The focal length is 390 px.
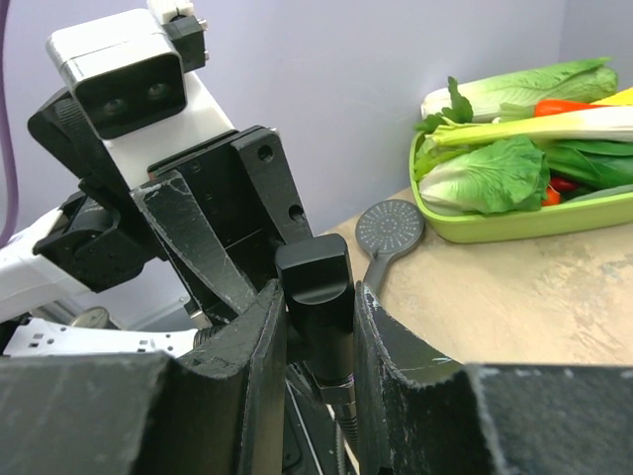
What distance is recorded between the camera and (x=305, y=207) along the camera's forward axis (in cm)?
74.5

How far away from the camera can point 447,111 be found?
637 mm

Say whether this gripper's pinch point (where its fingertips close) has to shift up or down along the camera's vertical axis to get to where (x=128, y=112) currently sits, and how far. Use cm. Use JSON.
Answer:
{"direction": "up", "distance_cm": 7.3}

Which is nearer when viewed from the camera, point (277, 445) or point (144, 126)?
point (277, 445)

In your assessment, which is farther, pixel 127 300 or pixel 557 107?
pixel 127 300

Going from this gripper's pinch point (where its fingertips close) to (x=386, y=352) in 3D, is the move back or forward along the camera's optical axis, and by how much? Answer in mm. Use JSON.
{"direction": "back", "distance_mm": 69}

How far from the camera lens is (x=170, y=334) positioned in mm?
442

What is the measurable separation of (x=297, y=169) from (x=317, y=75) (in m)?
0.160

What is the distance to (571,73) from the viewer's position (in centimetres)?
61.0

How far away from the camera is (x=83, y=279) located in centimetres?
29.0

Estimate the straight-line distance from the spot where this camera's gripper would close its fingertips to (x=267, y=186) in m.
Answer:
0.063

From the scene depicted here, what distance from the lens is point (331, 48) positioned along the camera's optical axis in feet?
1.960

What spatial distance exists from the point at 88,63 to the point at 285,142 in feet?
1.738

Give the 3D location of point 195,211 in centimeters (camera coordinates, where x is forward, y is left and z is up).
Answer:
(17.3, 5.7, 1.4)

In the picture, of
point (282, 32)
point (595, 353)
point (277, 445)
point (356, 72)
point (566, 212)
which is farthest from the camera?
point (356, 72)

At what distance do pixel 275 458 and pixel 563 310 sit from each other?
1.710 feet

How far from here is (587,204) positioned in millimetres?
507

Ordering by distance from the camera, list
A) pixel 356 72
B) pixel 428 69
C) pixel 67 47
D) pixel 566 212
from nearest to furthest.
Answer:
pixel 67 47
pixel 566 212
pixel 356 72
pixel 428 69

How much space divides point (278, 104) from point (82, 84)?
19.94 inches

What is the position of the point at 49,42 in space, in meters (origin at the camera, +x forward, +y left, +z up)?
(0.136, 0.097, 0.071)

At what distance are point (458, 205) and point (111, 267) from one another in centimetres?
44.6

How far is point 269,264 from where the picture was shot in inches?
8.68

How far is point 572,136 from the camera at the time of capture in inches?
21.34

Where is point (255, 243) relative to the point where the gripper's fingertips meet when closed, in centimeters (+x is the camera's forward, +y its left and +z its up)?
(6.2, 3.6, 1.8)

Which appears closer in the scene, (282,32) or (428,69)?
(282,32)

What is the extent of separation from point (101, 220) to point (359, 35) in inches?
19.59

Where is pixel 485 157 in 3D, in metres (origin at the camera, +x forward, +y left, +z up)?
(0.537, -0.223, 0.119)
